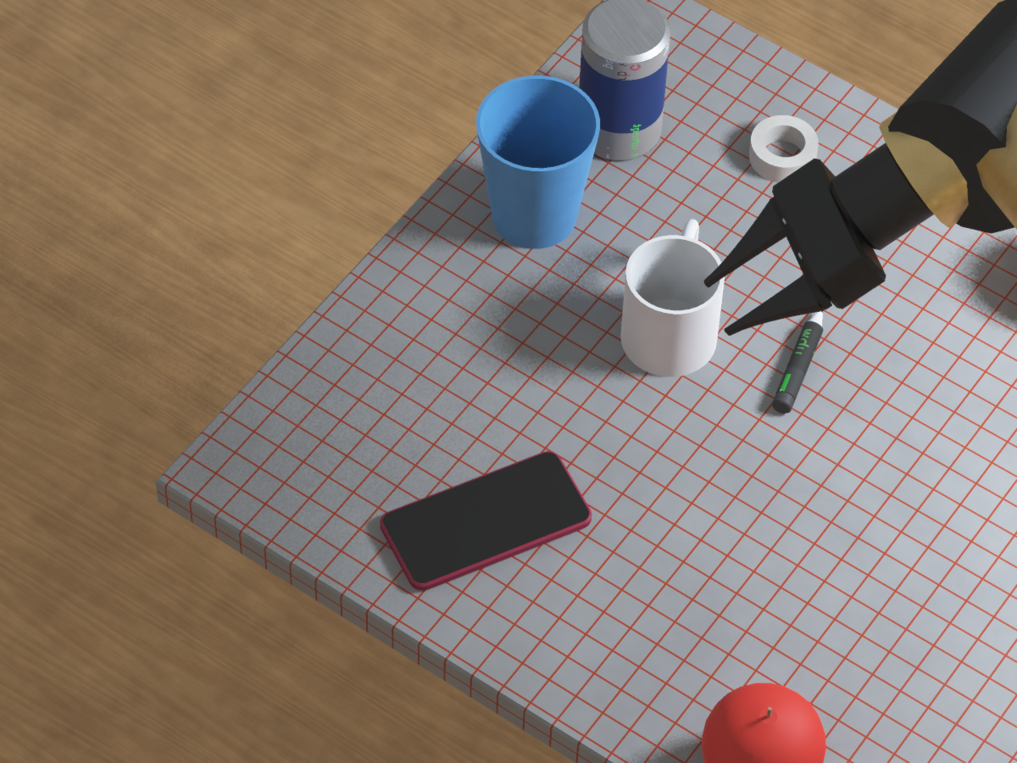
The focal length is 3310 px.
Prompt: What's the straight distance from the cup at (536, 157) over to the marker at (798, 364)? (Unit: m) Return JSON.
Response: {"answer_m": 0.26}

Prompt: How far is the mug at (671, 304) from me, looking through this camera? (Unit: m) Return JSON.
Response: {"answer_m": 2.48}

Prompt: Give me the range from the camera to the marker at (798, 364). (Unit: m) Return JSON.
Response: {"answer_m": 2.43}

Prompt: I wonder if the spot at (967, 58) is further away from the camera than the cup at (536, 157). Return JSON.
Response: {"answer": false}

